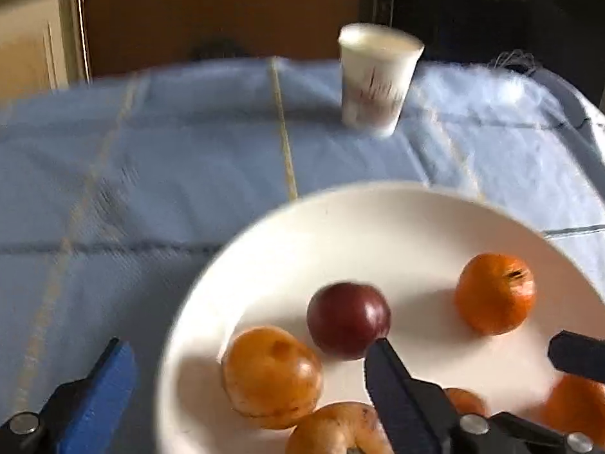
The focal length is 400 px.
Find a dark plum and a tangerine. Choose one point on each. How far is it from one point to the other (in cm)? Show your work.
Dark plum: at (347, 321), depth: about 16.7 cm
Tangerine: at (495, 293), depth: about 17.1 cm
Offset across the image: about 8.3 cm
Depth offset = 17.1 - 16.7 = 0.4 cm
Total distance = sqrt(offset across the image^2 + depth offset^2) = sqrt(8.3^2 + 0.4^2) = 8.3 cm
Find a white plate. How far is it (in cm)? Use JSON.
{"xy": [383, 220], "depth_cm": 23.1}
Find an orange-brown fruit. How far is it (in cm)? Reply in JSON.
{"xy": [273, 377], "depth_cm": 14.2}
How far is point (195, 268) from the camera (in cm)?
23.7
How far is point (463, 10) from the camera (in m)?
0.863
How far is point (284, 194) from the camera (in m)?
0.283
